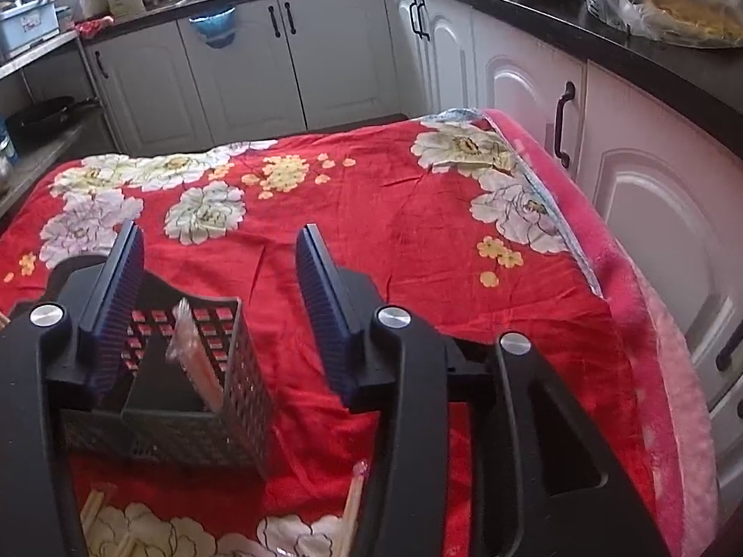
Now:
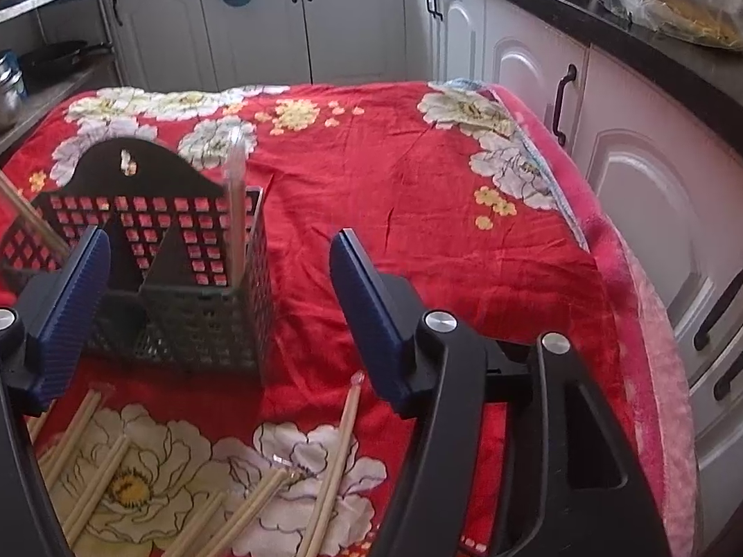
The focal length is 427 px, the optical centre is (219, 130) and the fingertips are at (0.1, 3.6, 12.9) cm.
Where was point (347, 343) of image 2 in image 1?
[348, 430]
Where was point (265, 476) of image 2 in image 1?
out of view
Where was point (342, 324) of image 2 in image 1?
[341, 411]
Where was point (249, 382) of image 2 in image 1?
[249, 477]
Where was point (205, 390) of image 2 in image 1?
[206, 487]
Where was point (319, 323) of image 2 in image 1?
[319, 413]
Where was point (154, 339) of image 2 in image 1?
[149, 446]
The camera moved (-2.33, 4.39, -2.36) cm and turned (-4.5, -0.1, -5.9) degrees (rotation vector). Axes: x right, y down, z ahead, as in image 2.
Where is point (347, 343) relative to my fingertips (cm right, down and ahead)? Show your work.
In image 1: (348, 430)
Lens distortion: too large to triangulate
Depth: about 26.5 cm
Right of the camera: about 9.0 cm
Down from the camera: about 15.0 cm
From the fingertips = (right, down, depth) - fingertips = (9.0, 15.0, 26.5) - (0.1, 3.6, 12.9) = (8.9, 11.4, 13.6) cm
Is that point where the fingertips would close? no
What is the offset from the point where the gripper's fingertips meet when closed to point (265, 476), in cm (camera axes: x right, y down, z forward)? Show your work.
In image 1: out of view, so can't triangulate
Depth: about 19.3 cm
Right of the camera: about 2.8 cm
Down from the camera: about 20.8 cm
From the fingertips = (right, down, depth) - fingertips = (2.8, 20.8, 19.3) - (0.1, 3.6, 12.9) = (2.7, 17.2, 6.4) cm
Is that point where the fingertips would close? no
